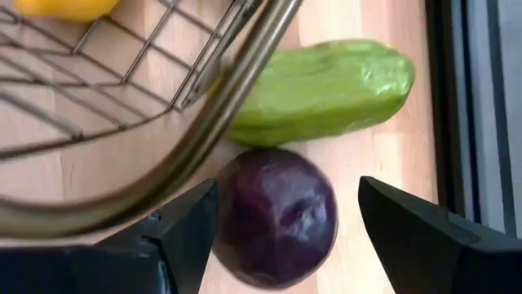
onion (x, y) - 277,214
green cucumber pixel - 326,88
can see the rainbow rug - nope
